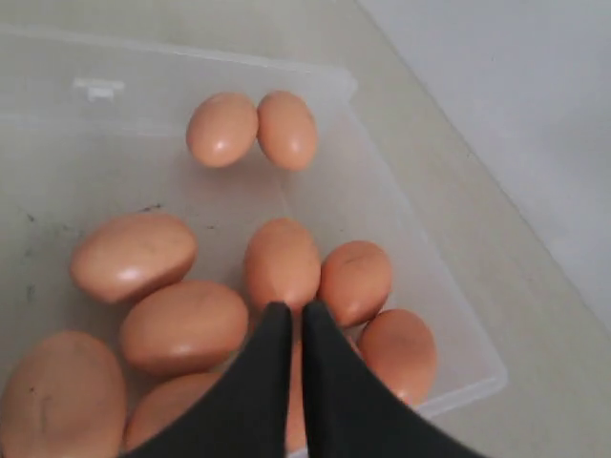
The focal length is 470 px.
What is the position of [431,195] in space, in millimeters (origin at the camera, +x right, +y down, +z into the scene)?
(119, -13, 438)

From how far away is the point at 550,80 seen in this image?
43.6 centimetres

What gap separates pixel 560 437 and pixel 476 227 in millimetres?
181

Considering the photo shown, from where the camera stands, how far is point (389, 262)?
11.13 inches

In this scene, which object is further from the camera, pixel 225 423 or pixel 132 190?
pixel 132 190

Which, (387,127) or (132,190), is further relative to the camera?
(387,127)

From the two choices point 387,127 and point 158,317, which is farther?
point 387,127

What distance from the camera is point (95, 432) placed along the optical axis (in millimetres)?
162

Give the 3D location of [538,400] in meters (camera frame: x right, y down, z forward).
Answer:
(0.164, 0.134, 0.333)

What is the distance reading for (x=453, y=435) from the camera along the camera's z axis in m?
0.280

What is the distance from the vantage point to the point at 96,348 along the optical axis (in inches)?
7.17

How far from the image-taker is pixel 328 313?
107 millimetres

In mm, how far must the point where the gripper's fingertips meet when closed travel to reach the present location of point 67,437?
96

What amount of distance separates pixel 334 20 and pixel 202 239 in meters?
0.431

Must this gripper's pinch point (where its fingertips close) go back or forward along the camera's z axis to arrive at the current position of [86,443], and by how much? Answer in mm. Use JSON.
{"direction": "forward", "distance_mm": 39}

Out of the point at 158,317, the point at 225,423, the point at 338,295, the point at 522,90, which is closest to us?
the point at 225,423

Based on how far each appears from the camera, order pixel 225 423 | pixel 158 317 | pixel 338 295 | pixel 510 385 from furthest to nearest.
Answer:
pixel 510 385 > pixel 338 295 > pixel 158 317 > pixel 225 423

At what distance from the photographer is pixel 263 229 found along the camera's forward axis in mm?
263

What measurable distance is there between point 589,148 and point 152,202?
365 mm

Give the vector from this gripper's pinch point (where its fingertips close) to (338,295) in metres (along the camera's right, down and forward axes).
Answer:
(0.019, 0.014, 0.132)

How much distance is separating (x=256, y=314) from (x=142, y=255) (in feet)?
0.254

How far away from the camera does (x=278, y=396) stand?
77 millimetres

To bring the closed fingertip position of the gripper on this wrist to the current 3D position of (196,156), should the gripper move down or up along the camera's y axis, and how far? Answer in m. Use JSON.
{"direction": "up", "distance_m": 0.064}

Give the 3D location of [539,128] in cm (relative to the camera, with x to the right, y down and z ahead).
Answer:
(22.2, -7.6, 44.8)

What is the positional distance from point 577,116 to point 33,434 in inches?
17.66

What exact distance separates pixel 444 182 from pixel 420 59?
18.5cm

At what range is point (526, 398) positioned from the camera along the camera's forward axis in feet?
1.075
